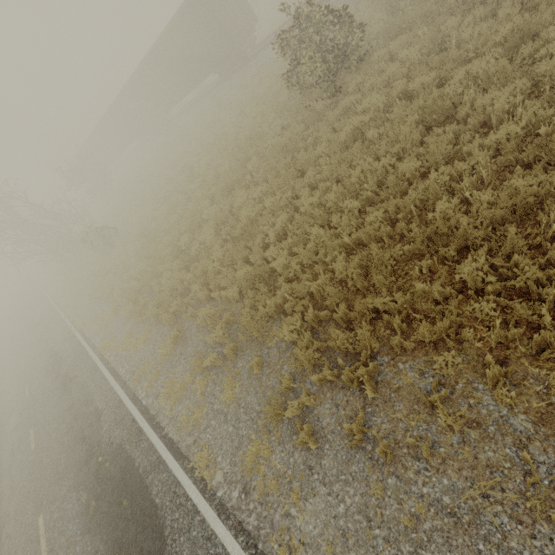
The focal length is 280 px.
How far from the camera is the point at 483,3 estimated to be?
7.60m

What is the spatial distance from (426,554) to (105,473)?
741cm

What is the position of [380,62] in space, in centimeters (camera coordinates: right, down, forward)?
(324, -679, 875)

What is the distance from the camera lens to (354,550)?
350cm

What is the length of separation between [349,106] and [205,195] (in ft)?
22.2

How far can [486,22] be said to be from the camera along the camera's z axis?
6.66m

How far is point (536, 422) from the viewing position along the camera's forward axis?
3104 millimetres

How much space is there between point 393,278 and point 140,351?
8713 mm

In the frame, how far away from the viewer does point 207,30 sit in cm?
1877

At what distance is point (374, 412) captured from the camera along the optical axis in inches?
163

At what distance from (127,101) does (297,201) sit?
98.0 feet

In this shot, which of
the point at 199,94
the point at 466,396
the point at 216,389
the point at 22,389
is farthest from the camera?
the point at 199,94

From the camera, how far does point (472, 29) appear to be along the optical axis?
6852 mm

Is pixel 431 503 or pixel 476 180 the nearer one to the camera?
pixel 431 503

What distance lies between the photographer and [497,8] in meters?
7.16

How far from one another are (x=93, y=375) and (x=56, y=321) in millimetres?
11131

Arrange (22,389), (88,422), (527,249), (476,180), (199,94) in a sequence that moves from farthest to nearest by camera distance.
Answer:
1. (199,94)
2. (22,389)
3. (88,422)
4. (476,180)
5. (527,249)

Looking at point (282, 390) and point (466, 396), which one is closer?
point (466, 396)

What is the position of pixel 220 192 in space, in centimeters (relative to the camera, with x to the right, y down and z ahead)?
(-241, -358, 1175)

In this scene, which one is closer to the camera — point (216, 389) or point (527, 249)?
point (527, 249)

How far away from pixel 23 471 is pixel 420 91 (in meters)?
17.5

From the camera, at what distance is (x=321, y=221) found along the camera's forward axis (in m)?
6.97

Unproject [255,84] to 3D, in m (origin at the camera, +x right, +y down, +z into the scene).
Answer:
(-1.33, -11.58, 16.66)
